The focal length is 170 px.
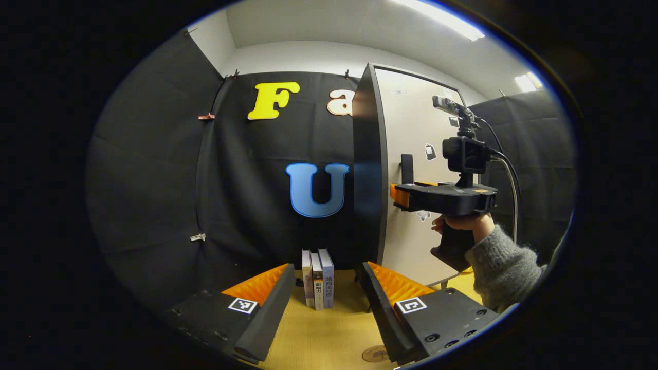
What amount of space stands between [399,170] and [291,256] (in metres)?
0.745

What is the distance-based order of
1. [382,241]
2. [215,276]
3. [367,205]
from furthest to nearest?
[215,276] → [367,205] → [382,241]

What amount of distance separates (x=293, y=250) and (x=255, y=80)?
1.223 m

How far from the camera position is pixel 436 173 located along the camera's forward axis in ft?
1.246

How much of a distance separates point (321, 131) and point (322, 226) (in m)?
0.585

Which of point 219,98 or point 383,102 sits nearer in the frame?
point 383,102

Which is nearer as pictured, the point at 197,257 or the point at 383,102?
the point at 383,102

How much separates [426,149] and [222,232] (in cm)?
98.5

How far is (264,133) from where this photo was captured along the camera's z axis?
800 mm

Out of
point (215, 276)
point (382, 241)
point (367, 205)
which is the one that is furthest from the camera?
point (215, 276)

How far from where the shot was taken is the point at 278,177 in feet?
2.667

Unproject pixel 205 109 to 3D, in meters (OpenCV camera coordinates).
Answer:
(-0.740, -0.526, 0.672)

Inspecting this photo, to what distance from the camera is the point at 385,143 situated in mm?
384

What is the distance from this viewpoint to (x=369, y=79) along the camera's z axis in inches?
16.40

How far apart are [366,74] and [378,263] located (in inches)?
26.80

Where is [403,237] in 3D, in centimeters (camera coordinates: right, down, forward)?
(19.7, 15.3, 38.0)

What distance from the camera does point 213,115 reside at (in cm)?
71.7

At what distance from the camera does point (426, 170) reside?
38.0 centimetres

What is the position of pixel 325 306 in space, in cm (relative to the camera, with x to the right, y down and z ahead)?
(-1.2, 48.9, 43.8)

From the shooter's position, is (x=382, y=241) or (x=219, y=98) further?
(x=219, y=98)

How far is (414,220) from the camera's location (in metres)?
0.380

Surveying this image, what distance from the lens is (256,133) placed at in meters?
0.790

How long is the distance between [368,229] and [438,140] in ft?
1.219
